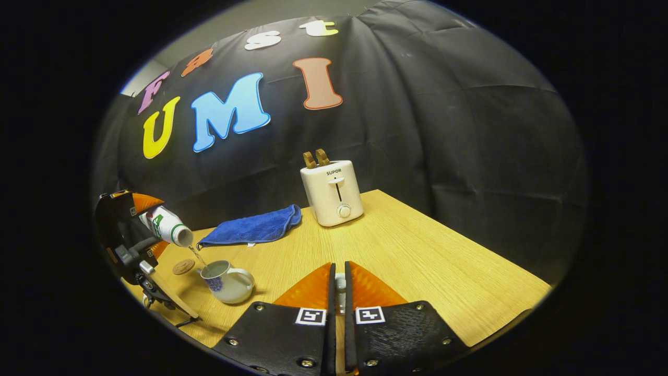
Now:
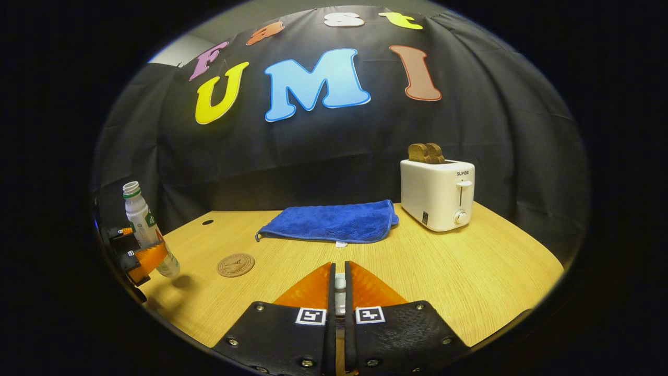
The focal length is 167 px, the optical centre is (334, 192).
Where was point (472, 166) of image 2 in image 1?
[348, 163]
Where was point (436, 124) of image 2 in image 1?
[337, 128]
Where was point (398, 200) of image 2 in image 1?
[307, 204]
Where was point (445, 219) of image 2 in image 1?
[330, 215]
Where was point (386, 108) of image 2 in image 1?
[287, 124]
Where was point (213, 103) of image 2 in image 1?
[155, 138]
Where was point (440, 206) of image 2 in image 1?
[320, 204]
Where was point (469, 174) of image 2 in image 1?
[343, 171]
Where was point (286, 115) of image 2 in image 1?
[208, 145]
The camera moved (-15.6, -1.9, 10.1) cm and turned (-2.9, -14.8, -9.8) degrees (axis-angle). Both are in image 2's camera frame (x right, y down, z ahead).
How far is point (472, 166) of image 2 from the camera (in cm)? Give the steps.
Same point in image 1: (348, 163)
Lens distortion: too large to triangulate
Estimated depth: about 27.4 cm
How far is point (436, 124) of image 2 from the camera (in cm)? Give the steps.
Same point in image 1: (337, 128)
Lens distortion: too large to triangulate
Estimated depth: about 49.0 cm
